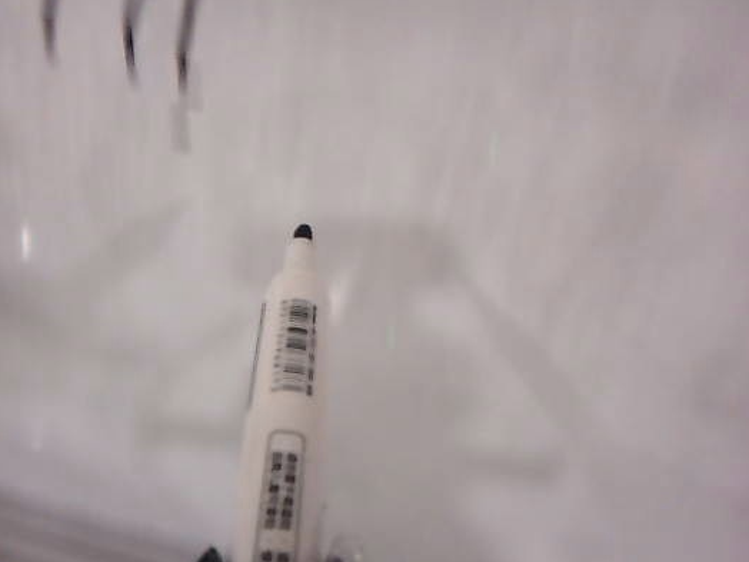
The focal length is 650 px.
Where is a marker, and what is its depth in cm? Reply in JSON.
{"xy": [275, 561], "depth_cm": 9.2}
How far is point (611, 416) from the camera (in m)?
0.26
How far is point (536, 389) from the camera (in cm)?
25.8
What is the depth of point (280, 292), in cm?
14.0
